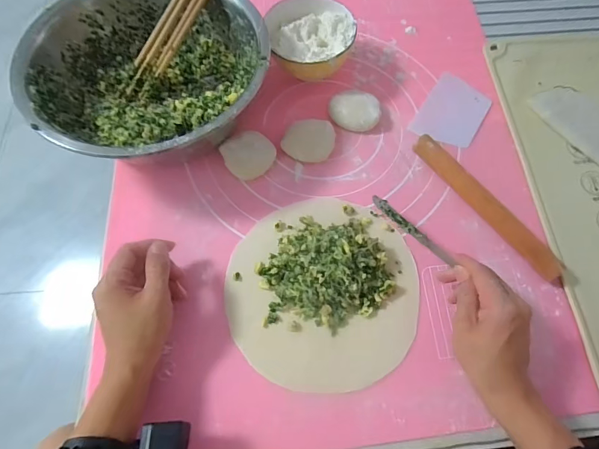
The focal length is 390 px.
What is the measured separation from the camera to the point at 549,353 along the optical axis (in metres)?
0.372

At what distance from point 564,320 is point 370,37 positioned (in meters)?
0.444

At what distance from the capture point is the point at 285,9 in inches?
19.75

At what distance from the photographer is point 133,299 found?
1.184 ft

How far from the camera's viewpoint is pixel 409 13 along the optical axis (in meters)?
0.567

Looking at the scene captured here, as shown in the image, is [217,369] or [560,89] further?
[560,89]

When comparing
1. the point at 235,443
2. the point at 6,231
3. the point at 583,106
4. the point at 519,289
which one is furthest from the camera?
the point at 6,231

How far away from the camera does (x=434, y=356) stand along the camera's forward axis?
378 mm

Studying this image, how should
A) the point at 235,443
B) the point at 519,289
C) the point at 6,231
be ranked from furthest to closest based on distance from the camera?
the point at 6,231
the point at 519,289
the point at 235,443

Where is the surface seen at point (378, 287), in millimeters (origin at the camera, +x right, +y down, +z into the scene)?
(83, 65, 394)

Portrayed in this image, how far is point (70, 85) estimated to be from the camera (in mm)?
493

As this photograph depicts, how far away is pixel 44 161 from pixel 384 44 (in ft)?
2.876

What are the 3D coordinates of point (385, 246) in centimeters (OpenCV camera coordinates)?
(9.7, 2.4, 42.3)

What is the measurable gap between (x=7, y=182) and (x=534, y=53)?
1.150 m

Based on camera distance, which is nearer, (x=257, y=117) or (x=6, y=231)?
(x=257, y=117)

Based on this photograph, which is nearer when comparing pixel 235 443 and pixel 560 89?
pixel 235 443

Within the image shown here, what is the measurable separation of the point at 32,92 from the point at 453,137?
1.566ft

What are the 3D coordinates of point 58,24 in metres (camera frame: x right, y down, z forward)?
(-0.275, -0.231, 0.471)

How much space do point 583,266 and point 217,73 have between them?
51.0 centimetres

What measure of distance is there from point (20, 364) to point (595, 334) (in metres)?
0.997

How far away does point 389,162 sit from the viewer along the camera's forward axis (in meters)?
0.468

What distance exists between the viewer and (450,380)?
368 millimetres

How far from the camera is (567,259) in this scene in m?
0.404
